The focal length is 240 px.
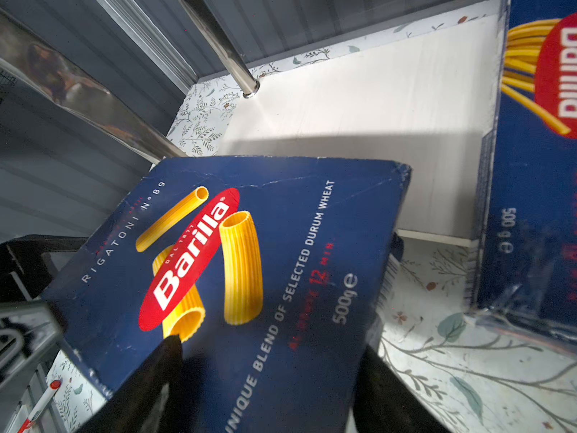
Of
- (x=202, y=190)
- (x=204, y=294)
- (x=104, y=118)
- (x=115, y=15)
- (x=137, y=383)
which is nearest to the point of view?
(x=137, y=383)

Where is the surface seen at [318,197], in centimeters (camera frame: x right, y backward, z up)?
(1.4, -12.2, 0.9)

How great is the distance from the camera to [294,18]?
447mm

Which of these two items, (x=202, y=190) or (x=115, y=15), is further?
(x=115, y=15)

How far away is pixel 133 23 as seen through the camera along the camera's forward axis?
1.718ft

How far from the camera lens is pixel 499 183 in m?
0.150

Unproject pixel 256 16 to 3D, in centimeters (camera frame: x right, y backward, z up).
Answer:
(-6.5, -46.1, 36.6)

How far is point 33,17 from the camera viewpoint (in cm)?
39.5

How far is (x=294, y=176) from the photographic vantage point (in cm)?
13.7

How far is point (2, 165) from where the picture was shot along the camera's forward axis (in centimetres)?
38.9

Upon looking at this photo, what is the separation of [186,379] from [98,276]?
9.8cm

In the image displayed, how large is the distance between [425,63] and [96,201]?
0.652 meters

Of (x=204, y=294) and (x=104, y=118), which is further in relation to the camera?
(x=104, y=118)

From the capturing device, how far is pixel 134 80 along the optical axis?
1.822ft

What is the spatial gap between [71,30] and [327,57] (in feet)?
1.712

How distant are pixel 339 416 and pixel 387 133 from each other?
0.716 feet

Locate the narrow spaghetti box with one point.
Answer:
(559,168)

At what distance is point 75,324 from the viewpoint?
0.400 ft
